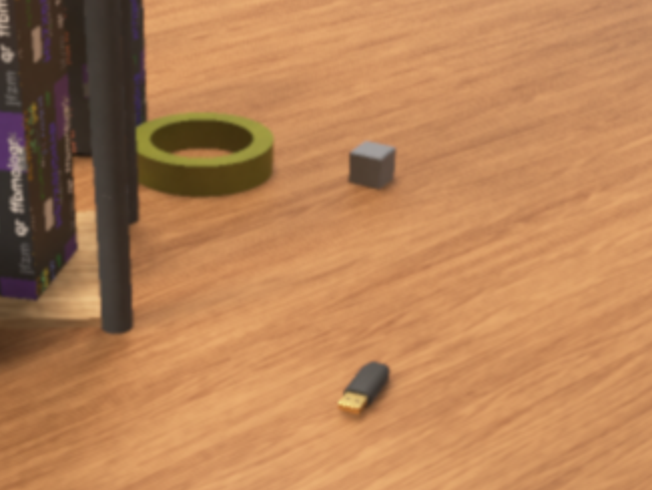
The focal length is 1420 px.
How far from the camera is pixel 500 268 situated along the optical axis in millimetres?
918

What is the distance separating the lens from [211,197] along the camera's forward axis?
3.296 feet

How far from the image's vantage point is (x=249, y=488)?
69.1cm

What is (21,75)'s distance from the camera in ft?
2.577

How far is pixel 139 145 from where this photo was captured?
1.025m
